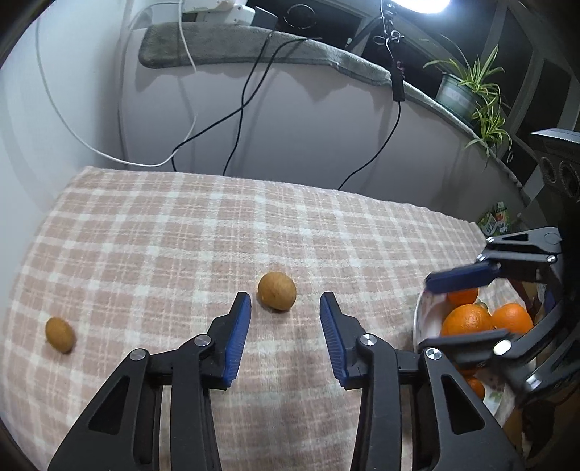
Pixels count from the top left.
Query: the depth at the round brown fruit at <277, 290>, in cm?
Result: 15.6 cm or so.
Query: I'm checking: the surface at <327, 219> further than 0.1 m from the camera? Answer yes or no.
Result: yes
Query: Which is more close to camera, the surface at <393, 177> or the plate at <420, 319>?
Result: The plate at <420, 319> is nearer.
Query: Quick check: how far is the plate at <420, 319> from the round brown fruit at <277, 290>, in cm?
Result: I'd say 13.3 cm.
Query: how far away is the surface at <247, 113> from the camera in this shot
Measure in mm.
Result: Approximately 343 mm.
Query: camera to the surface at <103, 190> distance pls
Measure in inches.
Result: The depth is 7.5 in.
